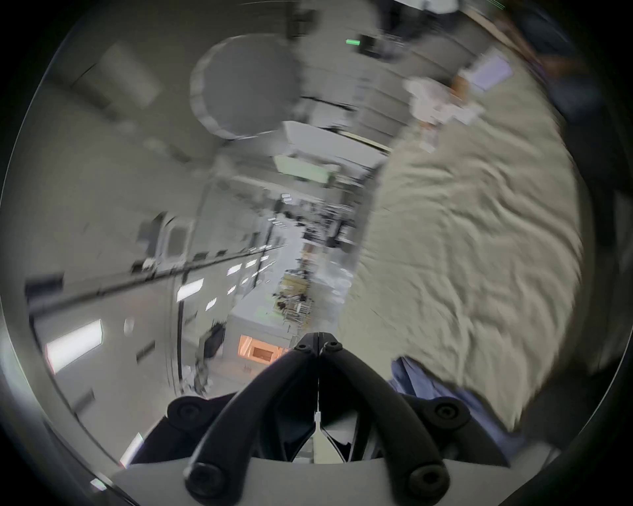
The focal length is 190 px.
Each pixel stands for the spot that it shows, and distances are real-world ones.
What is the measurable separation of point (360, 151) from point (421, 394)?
3.30 m

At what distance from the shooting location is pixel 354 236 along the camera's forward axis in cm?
349.1

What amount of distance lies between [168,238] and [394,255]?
3.60 m

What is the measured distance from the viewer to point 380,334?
2.051 ft

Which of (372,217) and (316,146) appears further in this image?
(316,146)

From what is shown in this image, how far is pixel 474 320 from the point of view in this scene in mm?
271

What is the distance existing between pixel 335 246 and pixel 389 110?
3584 mm

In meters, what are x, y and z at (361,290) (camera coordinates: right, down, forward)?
(0.237, 0.197, 0.972)

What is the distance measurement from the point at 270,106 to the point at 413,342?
1.57 metres

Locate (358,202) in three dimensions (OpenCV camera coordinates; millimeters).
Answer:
(889, -1090, 3836)

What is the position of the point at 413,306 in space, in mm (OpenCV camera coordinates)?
(288, 159, 499)

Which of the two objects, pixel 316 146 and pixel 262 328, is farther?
pixel 262 328

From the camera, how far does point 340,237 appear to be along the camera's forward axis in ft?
12.51

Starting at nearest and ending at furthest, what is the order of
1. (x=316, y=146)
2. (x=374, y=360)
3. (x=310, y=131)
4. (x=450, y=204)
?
(x=450, y=204) → (x=374, y=360) → (x=310, y=131) → (x=316, y=146)

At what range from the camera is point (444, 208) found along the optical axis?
46.9cm

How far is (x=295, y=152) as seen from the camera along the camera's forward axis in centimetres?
376.2

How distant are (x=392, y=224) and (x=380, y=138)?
2.343ft

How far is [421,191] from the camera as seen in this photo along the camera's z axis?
62.1cm

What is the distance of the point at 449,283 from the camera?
0.38 m

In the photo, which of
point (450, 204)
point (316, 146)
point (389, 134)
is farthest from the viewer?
point (316, 146)

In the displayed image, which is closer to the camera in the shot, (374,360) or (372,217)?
(374,360)

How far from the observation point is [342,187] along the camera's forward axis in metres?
5.00

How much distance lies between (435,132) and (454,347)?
2.583 feet
